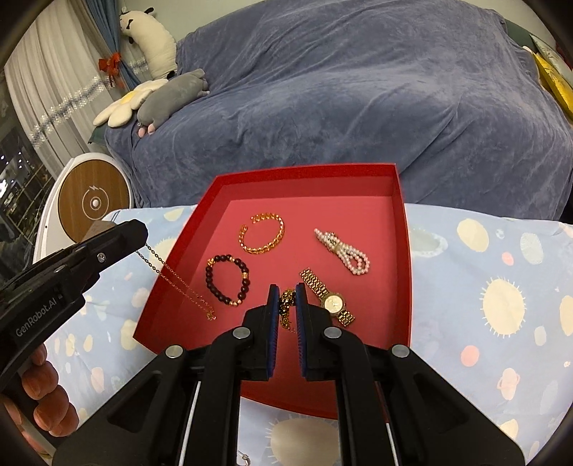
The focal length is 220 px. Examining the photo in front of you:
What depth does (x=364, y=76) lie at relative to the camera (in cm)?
56.7

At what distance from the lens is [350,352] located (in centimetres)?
6.7

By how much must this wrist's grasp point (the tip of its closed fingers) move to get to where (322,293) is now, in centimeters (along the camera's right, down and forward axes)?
(3.2, 1.9, 6.7)

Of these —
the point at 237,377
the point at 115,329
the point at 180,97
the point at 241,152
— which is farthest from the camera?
the point at 180,97

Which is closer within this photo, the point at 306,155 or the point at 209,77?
the point at 306,155

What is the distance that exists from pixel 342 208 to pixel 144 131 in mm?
1134

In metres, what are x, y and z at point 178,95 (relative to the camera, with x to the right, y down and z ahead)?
(-0.547, -0.690, 0.857)

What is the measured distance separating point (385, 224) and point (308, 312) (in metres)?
0.17

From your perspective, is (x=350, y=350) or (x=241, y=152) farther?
(x=241, y=152)

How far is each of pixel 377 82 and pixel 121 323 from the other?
843mm

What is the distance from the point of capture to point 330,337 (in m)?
0.08

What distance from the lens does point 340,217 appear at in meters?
0.25

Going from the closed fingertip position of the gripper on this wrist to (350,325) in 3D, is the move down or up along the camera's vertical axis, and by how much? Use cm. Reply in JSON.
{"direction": "down", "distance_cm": 4.4}

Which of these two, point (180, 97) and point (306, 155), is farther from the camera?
point (180, 97)

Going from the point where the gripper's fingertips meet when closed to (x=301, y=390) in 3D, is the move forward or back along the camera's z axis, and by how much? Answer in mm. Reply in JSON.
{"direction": "forward", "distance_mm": 20}

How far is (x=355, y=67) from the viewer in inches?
24.94

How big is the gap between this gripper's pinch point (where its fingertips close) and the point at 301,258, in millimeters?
107

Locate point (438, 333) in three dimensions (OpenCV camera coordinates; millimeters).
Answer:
(132, 87, 144)

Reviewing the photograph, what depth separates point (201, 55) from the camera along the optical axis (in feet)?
3.15

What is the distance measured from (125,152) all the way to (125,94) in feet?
2.12

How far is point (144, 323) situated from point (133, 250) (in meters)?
0.12

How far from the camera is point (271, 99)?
629mm

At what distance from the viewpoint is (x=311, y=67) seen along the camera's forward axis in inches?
28.58

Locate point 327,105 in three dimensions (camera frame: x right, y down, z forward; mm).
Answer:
(116, -365, 550)

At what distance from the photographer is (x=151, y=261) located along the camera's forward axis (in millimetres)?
297

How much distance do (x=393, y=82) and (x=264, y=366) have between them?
2.463 ft

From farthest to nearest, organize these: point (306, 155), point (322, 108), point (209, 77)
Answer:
point (209, 77)
point (306, 155)
point (322, 108)
